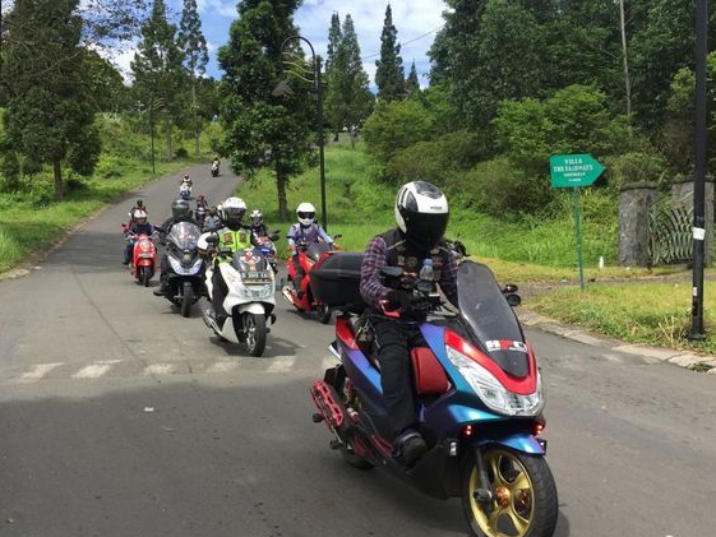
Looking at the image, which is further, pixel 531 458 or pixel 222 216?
pixel 222 216

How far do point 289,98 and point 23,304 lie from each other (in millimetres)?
18253

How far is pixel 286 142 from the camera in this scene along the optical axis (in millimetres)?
27383

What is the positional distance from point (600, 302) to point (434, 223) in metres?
7.21

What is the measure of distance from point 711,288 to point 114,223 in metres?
24.0

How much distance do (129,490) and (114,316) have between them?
653 cm

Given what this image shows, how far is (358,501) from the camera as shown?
4.08 meters

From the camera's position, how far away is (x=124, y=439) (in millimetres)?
4945

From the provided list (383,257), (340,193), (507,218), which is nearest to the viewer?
(383,257)

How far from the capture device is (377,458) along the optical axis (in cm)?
399

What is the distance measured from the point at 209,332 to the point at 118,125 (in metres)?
61.7

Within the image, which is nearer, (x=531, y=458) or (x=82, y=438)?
(x=531, y=458)

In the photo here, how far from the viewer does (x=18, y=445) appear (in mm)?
4740

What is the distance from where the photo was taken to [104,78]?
28.6m

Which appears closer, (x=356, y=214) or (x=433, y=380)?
(x=433, y=380)

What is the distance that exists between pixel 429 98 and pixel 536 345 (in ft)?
123

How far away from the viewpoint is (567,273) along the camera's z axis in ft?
51.8

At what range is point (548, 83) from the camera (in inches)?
1318

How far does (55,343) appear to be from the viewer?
318 inches

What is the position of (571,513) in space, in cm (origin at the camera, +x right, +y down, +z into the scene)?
(122, 141, 400)

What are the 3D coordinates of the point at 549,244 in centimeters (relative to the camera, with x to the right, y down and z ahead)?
(602, -77, 2188)

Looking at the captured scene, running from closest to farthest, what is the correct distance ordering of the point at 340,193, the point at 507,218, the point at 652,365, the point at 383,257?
the point at 383,257, the point at 652,365, the point at 507,218, the point at 340,193

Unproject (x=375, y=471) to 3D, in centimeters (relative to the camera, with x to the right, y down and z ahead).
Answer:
(12, 137, 459)
